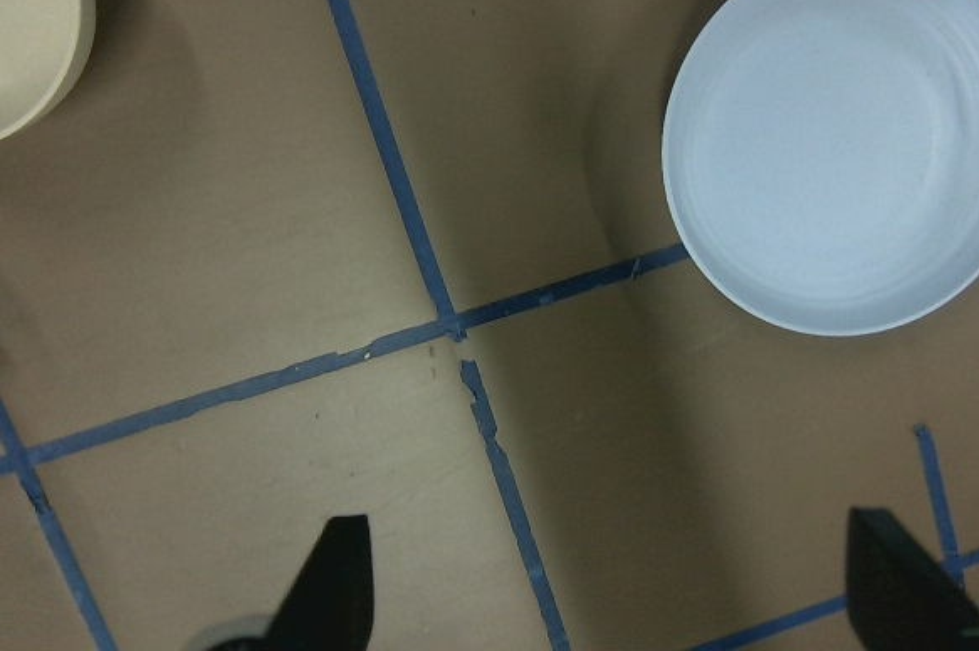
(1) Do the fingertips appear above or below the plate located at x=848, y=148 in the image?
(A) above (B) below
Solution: (B)
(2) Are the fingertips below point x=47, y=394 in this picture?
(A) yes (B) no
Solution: (A)
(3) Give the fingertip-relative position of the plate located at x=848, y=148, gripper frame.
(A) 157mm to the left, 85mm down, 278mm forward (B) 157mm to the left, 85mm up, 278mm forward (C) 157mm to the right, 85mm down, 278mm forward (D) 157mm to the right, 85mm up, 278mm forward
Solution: (D)
